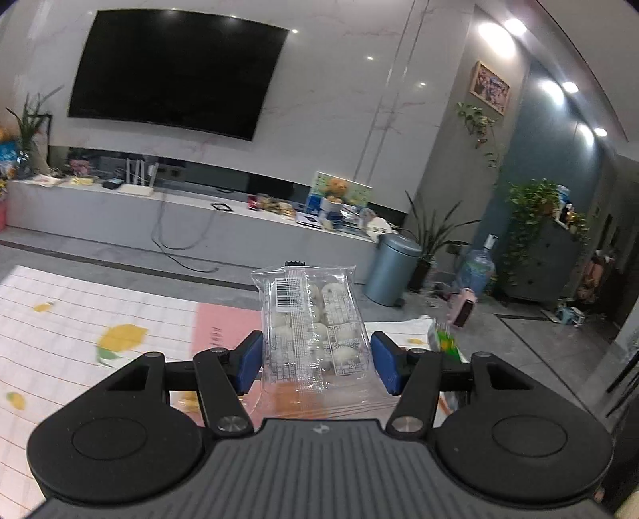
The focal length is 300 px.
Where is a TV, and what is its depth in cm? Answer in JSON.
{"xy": [175, 68], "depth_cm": 115.9}
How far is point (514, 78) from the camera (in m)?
1.690
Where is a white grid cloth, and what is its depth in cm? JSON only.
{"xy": [80, 319], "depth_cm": 42.0}
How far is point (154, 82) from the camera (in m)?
1.162
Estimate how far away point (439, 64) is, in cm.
155.7
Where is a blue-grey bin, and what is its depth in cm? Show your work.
Pixel: (393, 275)
Edge pixels: (381, 305), (403, 236)
Size in pixels = √((403 - 381)² + (305 - 236)²) = 72 px
Actual size ≈ 42.8 cm
Distance from the camera = focal length × actual size / size in pixels = 300 × 42.8 / 72 = 178.3 cm
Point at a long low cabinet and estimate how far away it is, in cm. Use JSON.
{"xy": [199, 223], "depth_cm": 145.6}
